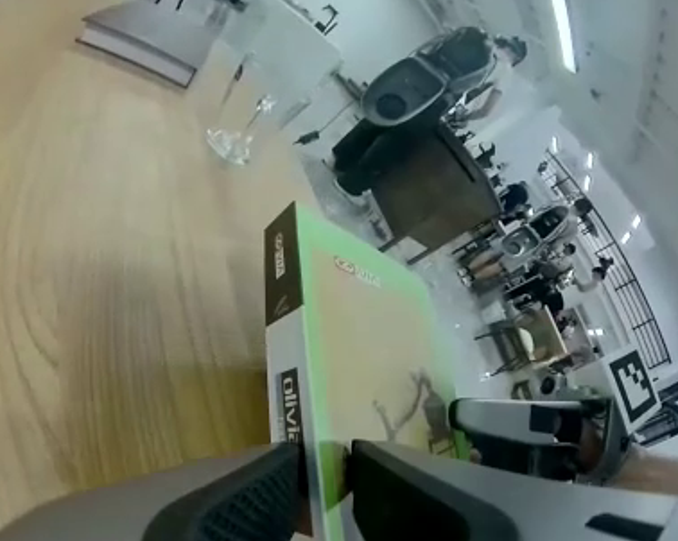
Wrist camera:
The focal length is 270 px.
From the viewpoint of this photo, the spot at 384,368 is 0.145m away.
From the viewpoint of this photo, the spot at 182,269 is 0.173m away.
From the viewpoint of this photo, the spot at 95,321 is 0.114m away.
